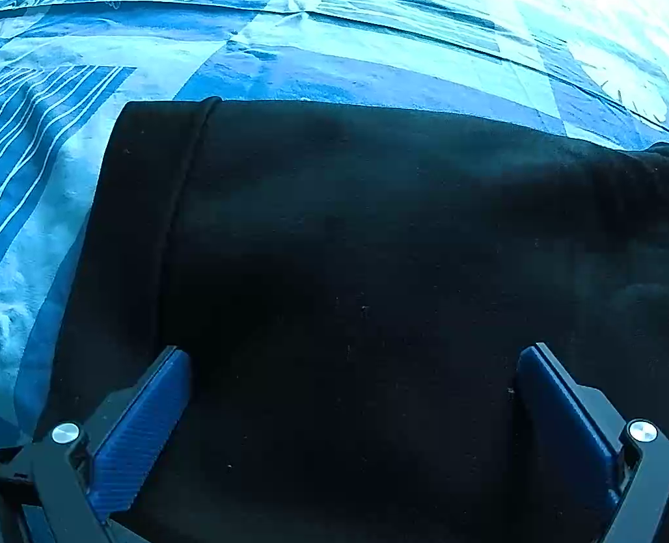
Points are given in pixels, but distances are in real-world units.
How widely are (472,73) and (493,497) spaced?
0.244 m

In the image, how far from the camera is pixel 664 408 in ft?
0.351

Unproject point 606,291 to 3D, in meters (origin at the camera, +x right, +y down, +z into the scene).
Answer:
(0.104, 0.010, 0.128)

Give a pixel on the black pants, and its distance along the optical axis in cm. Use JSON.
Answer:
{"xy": [389, 272], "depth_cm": 11.9}

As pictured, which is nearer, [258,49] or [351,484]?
[351,484]

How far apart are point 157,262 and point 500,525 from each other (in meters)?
0.131

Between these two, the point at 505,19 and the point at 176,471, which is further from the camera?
the point at 505,19

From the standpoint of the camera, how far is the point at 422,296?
0.385ft

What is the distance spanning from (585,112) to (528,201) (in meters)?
0.170

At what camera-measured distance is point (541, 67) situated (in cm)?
25.5

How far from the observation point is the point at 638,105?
25.9cm

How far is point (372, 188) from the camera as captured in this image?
12.9 centimetres

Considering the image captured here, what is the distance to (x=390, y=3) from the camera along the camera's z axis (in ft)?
0.915

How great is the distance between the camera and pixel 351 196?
0.418ft

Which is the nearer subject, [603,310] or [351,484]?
[351,484]

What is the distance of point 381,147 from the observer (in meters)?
0.138

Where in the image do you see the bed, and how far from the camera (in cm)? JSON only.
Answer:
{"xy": [291, 12], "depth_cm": 25.4}

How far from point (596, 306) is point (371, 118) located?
11.2 centimetres

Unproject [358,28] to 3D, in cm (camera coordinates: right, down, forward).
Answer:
(1.5, -17.2, 24.7)
